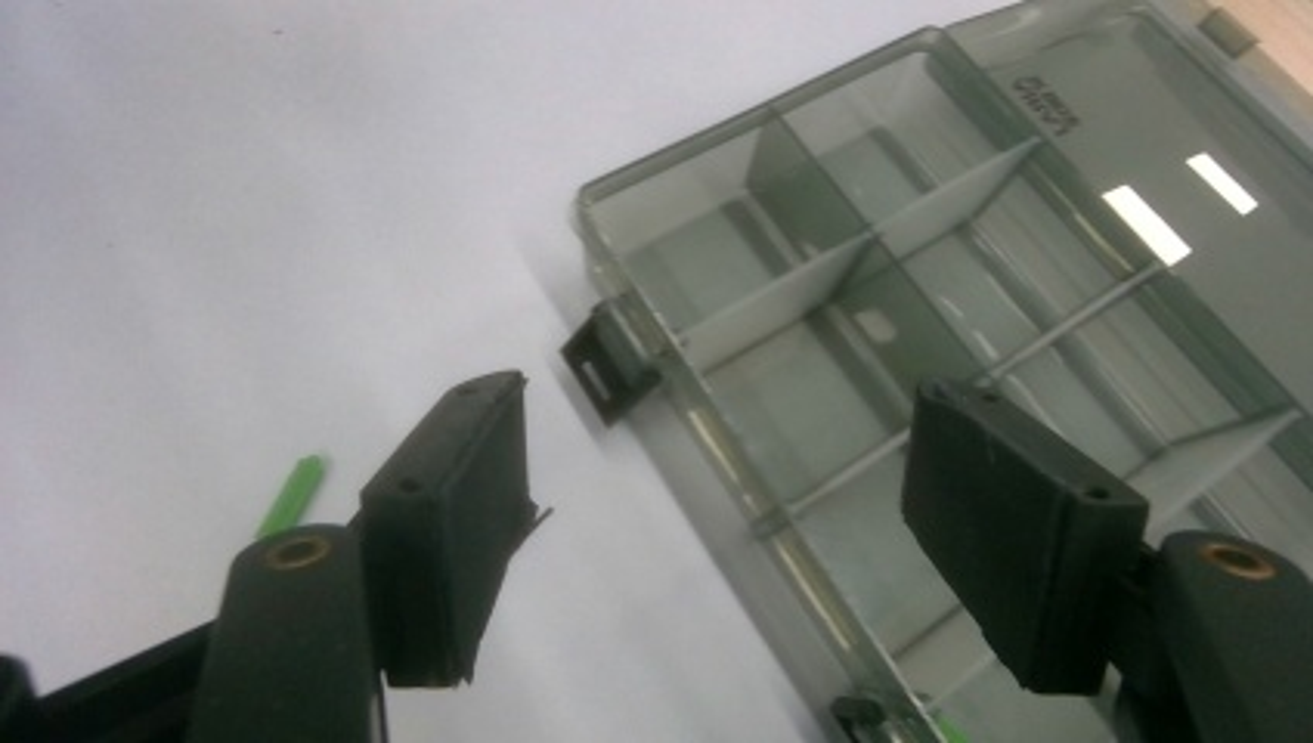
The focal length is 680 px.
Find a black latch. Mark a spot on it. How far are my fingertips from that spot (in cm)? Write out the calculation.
Where the fingertips would meet: pixel (708, 410), depth: about 11.2 cm
Black latch: pixel (602, 363), depth: about 18.4 cm
Ahead = object depth - fingertip depth = 18.4 - 11.2 = 7.2 cm
Right of the fingertips: about -2.3 cm
Down from the fingertips: about -0.9 cm
Total distance = sqrt(ahead^2 + right^2 + down^2) = sqrt(7.2^2 + (-2.3)^2 + (-0.9)^2) = 7.6 cm
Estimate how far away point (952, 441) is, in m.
0.088
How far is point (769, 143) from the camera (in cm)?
19.8
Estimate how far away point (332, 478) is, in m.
0.186
